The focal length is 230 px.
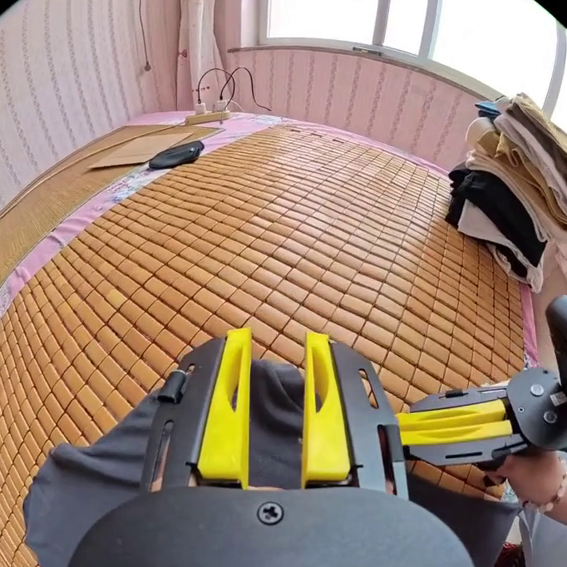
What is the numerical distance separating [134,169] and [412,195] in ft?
2.62

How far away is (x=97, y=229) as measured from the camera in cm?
41.6

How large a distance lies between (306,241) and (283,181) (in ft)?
0.70

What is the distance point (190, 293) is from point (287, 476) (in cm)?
25.0

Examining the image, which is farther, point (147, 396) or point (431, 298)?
point (431, 298)

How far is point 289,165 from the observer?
58.5 centimetres

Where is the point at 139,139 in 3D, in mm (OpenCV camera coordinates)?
(-635, -687, 855)

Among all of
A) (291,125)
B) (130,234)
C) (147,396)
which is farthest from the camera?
(291,125)

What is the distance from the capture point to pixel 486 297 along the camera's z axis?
332 millimetres

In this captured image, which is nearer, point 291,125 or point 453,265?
point 453,265

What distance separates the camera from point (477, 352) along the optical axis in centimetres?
26.1

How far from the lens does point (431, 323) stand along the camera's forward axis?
0.29 metres

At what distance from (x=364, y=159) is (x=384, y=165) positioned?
64 millimetres

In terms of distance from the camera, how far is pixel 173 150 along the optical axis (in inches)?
25.65

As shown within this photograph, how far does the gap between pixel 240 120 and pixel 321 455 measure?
1.19 m

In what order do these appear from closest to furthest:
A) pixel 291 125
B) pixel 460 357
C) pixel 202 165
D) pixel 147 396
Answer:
1. pixel 147 396
2. pixel 460 357
3. pixel 202 165
4. pixel 291 125

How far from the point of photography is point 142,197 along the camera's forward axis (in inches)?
19.20

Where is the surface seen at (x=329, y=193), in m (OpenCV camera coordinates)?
(0.098, -0.196, 0.489)

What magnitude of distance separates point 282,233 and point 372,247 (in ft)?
0.50

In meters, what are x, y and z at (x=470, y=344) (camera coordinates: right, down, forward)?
(0.274, 0.075, 0.269)

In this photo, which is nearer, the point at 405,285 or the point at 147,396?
the point at 147,396

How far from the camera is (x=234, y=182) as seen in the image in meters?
0.51

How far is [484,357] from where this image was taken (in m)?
0.26
